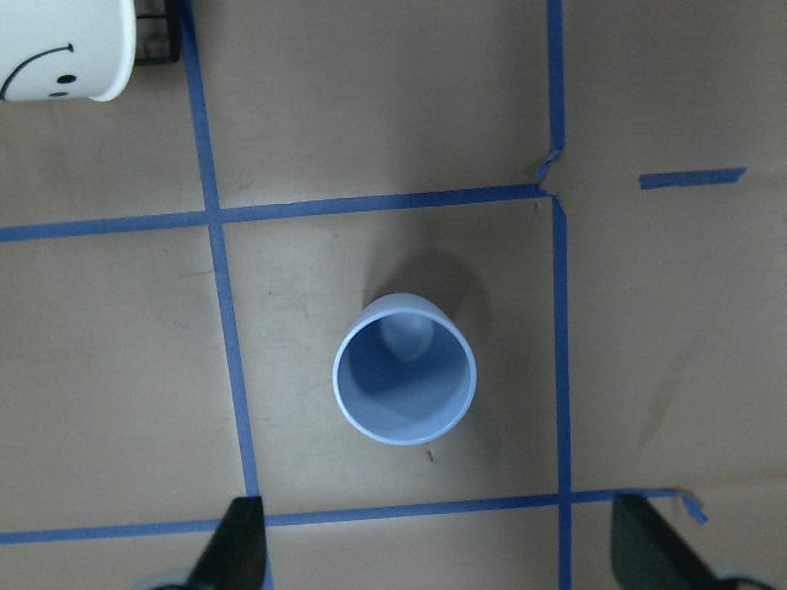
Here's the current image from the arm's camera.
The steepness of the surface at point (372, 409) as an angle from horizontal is 86°.
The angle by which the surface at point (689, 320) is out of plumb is 90°.
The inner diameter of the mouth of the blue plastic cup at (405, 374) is 7 cm.
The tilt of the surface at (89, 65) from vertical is 41°.
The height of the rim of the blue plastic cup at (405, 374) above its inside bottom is 10 cm.
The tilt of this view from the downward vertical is 12°.
